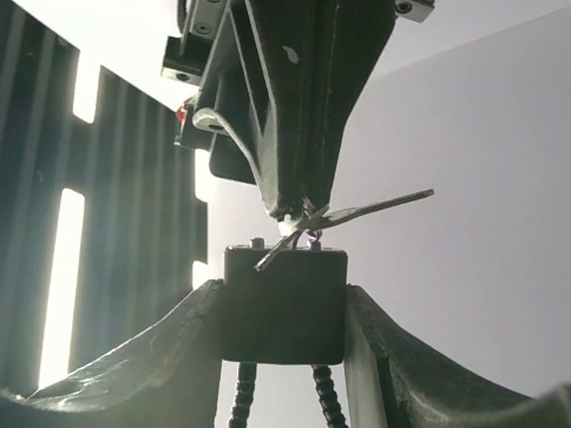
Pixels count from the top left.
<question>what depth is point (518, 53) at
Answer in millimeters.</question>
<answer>Approximately 851 millimeters.</answer>
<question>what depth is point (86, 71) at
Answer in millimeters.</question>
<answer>Approximately 2419 millimeters.</answer>
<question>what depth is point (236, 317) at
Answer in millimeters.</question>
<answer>Approximately 133 millimeters.</answer>
